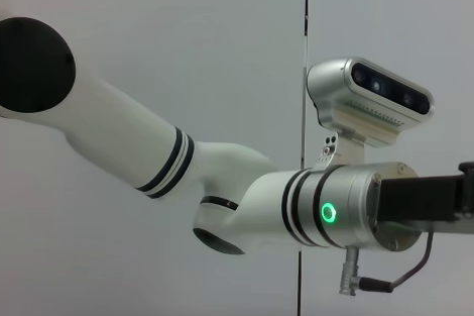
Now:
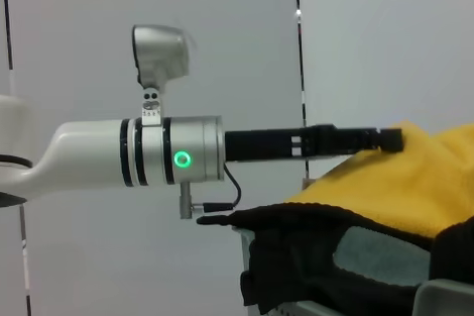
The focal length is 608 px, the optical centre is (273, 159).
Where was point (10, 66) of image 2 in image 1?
[305, 31]
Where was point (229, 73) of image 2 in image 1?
out of view
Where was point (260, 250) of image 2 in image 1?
out of view
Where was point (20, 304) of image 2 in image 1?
[292, 267]
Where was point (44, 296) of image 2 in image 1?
[315, 263]
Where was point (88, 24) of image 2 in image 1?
out of view
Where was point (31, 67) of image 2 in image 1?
[325, 33]
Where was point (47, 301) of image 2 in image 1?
[317, 268]
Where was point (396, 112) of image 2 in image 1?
out of view
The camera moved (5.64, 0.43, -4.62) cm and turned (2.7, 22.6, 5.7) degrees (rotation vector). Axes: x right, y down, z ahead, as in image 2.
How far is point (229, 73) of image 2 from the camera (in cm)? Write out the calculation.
Same point in image 1: out of view, so can't triangulate
Estimated depth ≈ 86.3 cm
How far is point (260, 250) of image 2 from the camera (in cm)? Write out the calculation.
Same point in image 1: out of view, so can't triangulate
Estimated depth ≈ 44.8 cm
